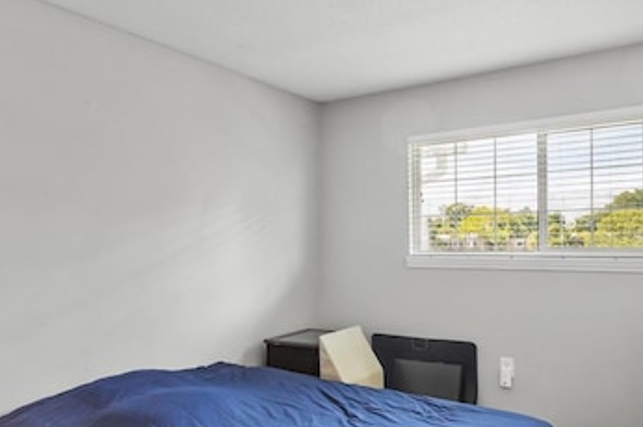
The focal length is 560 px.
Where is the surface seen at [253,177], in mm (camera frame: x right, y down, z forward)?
(-468, -243, 3879)

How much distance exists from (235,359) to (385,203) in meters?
1.57

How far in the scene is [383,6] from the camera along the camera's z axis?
2.73 meters

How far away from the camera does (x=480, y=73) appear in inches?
149

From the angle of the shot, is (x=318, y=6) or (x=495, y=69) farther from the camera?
(x=495, y=69)

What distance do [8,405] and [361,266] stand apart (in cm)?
254

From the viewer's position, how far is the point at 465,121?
386 centimetres

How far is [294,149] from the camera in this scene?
168 inches

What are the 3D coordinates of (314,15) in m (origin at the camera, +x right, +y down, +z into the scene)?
(-0.03, -0.98, 2.85)

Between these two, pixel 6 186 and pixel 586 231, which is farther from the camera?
pixel 586 231

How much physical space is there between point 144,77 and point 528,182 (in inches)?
97.0

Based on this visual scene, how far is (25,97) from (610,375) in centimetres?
347

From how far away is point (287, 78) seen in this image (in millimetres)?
3910

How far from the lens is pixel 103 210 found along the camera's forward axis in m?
2.90

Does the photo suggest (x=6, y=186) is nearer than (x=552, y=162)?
Yes

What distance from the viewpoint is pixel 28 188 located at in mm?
2595

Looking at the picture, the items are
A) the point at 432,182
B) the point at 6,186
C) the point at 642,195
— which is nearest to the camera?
the point at 6,186

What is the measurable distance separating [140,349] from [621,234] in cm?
286

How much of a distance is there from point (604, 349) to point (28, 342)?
3114 mm

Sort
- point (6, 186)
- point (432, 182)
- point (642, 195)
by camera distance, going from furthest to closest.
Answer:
point (432, 182)
point (642, 195)
point (6, 186)

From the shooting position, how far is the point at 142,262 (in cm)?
308

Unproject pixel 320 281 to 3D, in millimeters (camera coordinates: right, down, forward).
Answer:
(-8, 555, 4493)

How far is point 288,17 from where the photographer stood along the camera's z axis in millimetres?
2873
